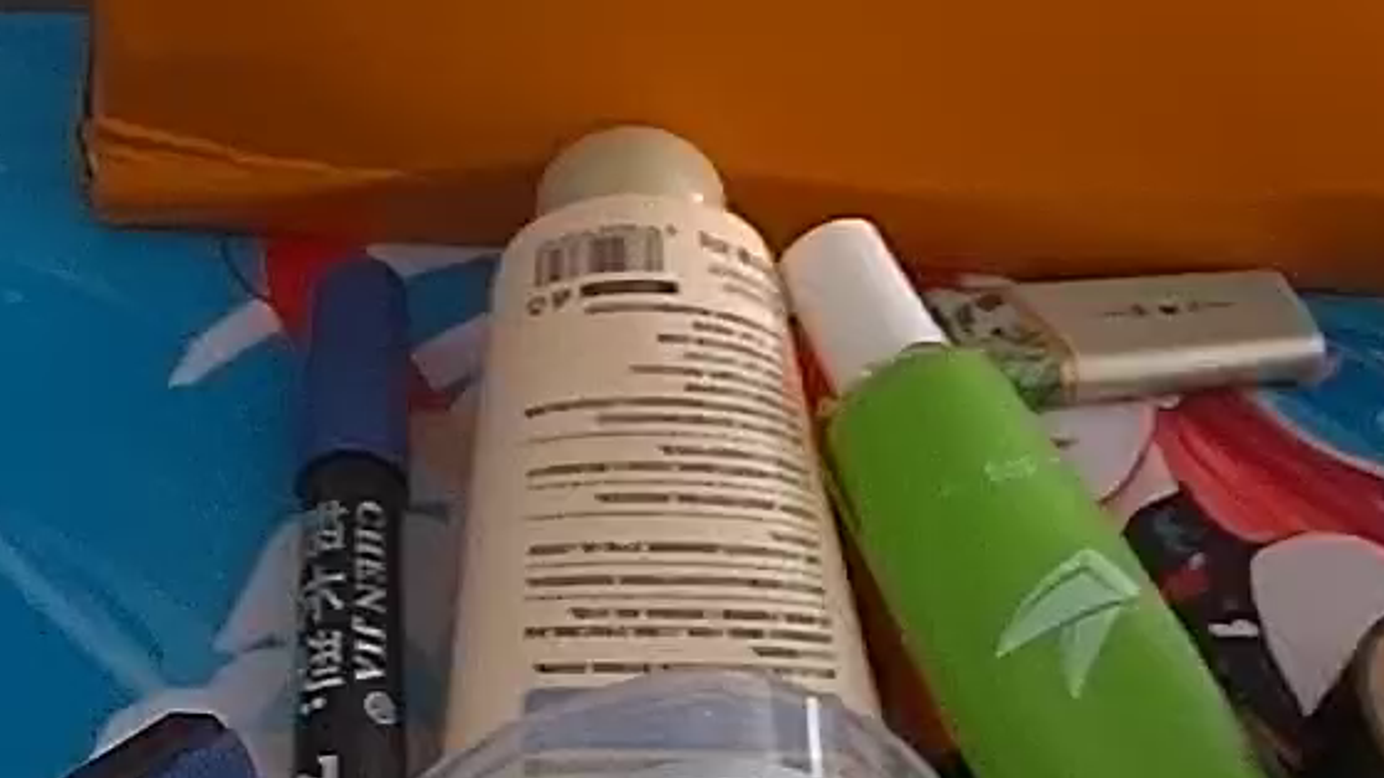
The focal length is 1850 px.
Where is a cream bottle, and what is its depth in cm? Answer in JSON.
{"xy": [642, 454], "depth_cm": 22.6}
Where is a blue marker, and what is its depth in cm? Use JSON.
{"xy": [350, 702], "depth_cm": 20.8}
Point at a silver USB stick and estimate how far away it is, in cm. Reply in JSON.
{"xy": [1174, 335], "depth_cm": 29.5}
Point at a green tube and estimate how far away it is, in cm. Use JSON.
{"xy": [1112, 751], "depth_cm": 21.4}
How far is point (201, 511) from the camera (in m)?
0.238
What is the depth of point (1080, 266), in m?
0.309
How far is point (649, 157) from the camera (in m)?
0.262
